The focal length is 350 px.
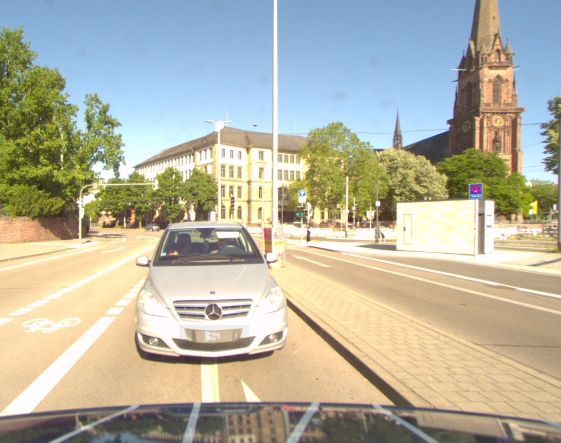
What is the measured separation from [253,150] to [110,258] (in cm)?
6694

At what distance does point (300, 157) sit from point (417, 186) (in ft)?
70.2

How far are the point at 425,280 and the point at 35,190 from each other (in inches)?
1227

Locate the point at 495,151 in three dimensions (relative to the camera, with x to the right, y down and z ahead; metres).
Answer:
(45.13, -15.16, 90.85)

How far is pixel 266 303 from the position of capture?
393 centimetres

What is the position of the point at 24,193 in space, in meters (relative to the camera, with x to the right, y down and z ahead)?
(-22.03, -2.46, 25.93)

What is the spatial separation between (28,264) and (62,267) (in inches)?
100.0

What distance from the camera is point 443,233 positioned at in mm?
20738

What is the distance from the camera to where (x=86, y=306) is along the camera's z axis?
21.7 feet

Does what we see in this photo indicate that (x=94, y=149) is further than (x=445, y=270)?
Yes

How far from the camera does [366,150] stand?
65552mm

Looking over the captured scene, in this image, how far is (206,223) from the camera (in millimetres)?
77018

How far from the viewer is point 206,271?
4336 mm

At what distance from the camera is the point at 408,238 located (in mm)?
21841

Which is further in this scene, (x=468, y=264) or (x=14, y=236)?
(x=14, y=236)

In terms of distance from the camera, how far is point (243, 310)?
11.8 ft

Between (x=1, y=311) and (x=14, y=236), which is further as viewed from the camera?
(x=14, y=236)

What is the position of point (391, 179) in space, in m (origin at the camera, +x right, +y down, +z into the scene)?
(18.78, -7.48, 70.16)

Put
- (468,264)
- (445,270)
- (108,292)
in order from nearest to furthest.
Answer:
1. (108,292)
2. (445,270)
3. (468,264)

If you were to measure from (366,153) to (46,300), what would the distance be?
208ft

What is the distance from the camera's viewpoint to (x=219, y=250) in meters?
5.38

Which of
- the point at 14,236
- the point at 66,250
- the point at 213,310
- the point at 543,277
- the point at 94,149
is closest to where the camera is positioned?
the point at 213,310

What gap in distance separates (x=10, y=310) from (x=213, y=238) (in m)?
4.77
